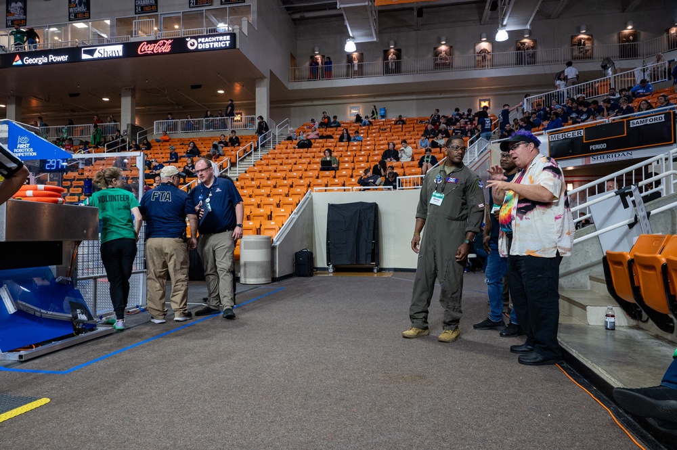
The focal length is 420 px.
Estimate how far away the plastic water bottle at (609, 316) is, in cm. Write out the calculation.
Endpoints: (610, 306), (610, 330)
Real size ~ 20.2 cm
Size in the image = 330 - 306 = 24 px
Distance = focal length * real size / size in the image = 420 * 20.2 / 24 = 353.5 cm
